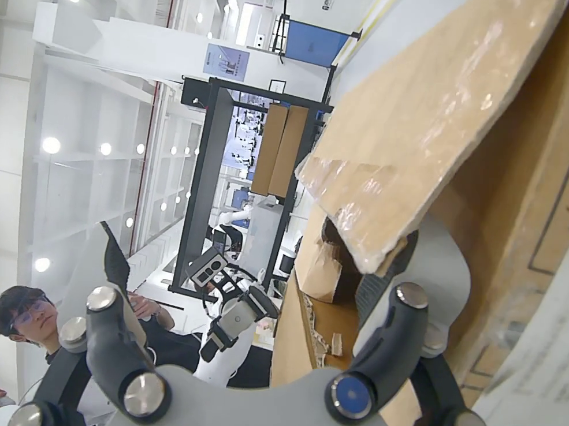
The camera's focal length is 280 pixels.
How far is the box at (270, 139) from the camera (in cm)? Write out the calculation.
Real size ≈ 30.6 cm
Edges: (258, 194), (279, 104)
Apparent size = √((279 - 258)² + (194 - 104)²) = 92 px
Depth = focal length × real size / apparent size = 280 × 30.6 / 92 = 93.1 cm
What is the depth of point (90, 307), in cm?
7.6
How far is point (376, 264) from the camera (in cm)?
9.4
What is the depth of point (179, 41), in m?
3.521
